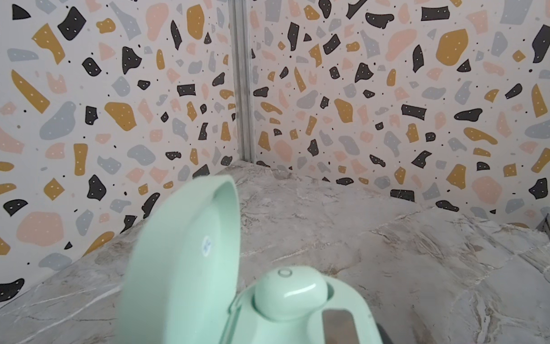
[request] Say how far point (44, 72) is from point (464, 40). Answer in cm.
[reply] 71.0 centimeters.
[request] Is point (81, 117) located more distant from the camera compared to point (186, 46)? (yes/no)
[reply] No.
[request] Can you measure point (55, 0) to point (30, 1) (cm)?
[reply] 3.0 centimeters.
[request] I need to know which of point (55, 0) and point (464, 40) is farther from the camera.
[reply] Point (464, 40).
[request] What's the range from the camera to point (30, 1) (cm)?
[reply] 42.2 centimeters.
[request] how far between point (186, 46) and point (81, 117)
Answer in cm.
[reply] 25.3 centimeters.
[request] Point (44, 72) — depth (cm)?
[reply] 45.2 centimeters.
